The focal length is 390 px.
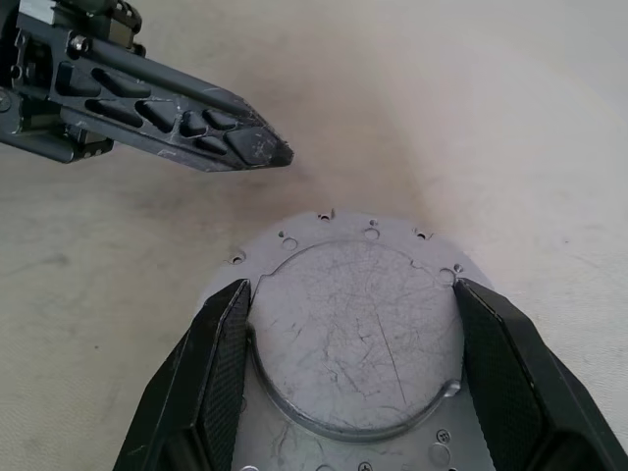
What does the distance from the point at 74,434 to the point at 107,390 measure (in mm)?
14

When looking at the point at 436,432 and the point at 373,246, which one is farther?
the point at 373,246

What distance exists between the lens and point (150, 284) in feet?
0.461

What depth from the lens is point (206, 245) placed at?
0.149 m

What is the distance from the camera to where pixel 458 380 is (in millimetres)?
87

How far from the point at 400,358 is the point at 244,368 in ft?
0.121

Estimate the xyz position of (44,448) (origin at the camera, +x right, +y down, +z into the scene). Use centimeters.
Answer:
(-7.6, 6.2, 11.0)

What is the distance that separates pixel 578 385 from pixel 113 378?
122 mm

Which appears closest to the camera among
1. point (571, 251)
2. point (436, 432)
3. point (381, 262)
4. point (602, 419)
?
point (602, 419)

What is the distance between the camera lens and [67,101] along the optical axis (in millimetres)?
115

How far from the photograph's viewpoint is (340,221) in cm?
11.6

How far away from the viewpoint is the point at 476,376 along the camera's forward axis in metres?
0.085

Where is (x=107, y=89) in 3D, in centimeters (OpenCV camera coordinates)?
(-6.1, -4.4, 11.6)

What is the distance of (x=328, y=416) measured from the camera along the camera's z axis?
8.2 cm

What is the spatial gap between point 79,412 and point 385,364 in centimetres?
9.3

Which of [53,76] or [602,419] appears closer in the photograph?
[602,419]

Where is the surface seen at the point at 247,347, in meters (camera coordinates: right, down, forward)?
(-0.015, 0.028, 0.096)

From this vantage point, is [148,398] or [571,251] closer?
[148,398]

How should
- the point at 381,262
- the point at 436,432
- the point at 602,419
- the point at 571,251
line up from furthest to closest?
the point at 571,251 → the point at 381,262 → the point at 436,432 → the point at 602,419

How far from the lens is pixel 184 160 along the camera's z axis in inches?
5.24

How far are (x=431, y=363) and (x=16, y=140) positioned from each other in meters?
0.131

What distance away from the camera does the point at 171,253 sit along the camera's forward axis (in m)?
0.148

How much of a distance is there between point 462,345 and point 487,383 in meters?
0.013
